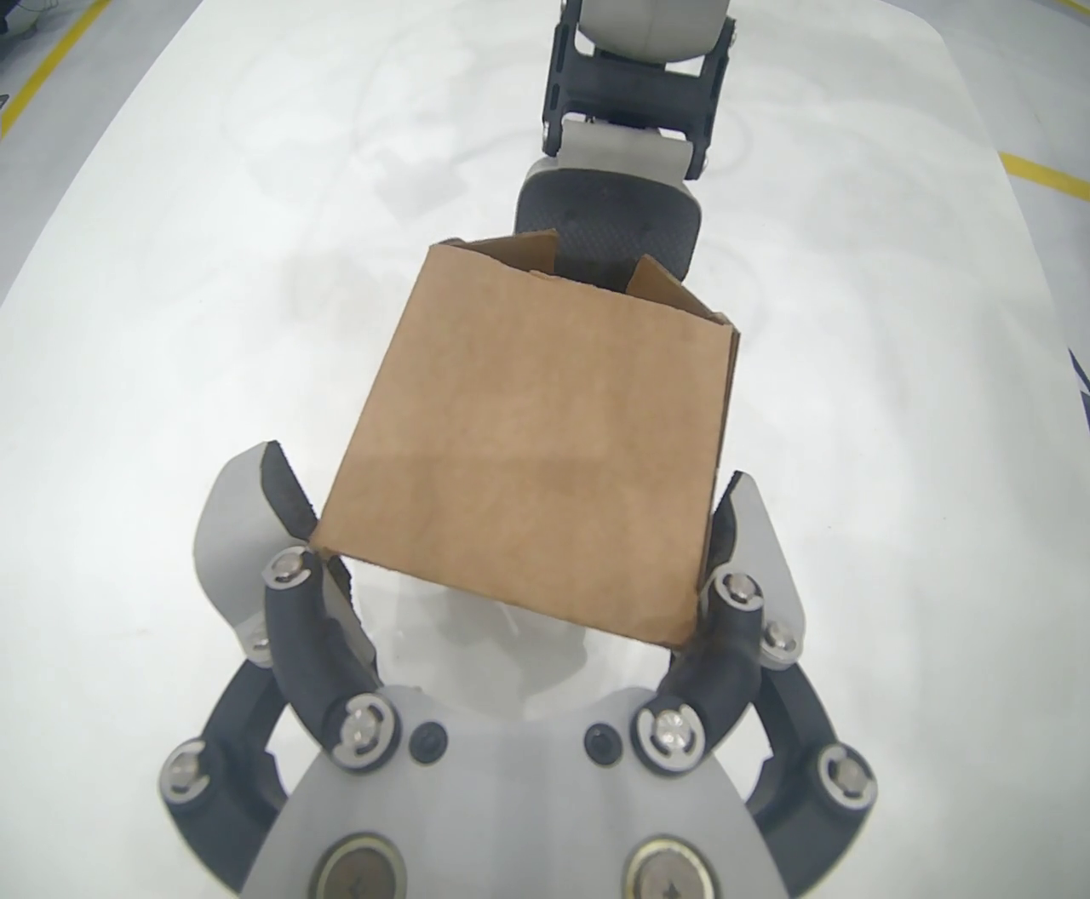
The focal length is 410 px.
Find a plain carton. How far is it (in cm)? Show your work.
Location: (545, 409)
Edges: (378, 372), (716, 470)
Size in pixels = sqrt((716 - 378)**2 + (470 - 372)**2) = 352 px
Real size ~ 8.1 cm
Depth = focal length * real size / size in pixels = 410 * 8.1 / 352 = 9.4 cm
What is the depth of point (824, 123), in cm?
24.1
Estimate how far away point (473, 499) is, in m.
0.09
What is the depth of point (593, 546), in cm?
8.7
